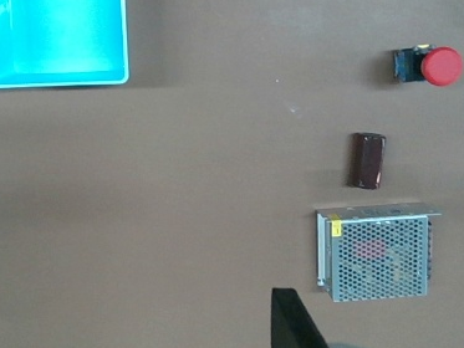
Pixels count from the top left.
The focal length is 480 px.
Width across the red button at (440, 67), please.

approx. 3.9 cm

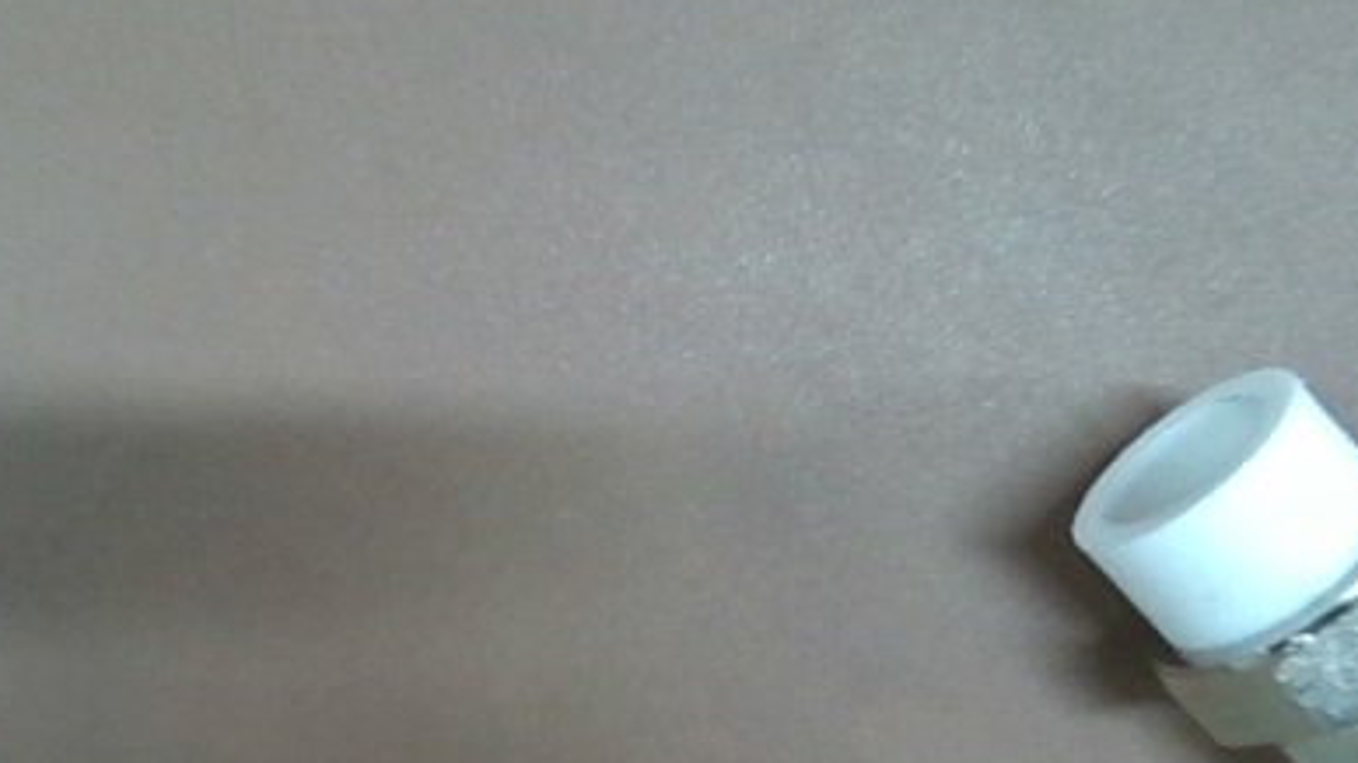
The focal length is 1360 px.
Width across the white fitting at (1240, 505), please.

approx. 3.3 cm

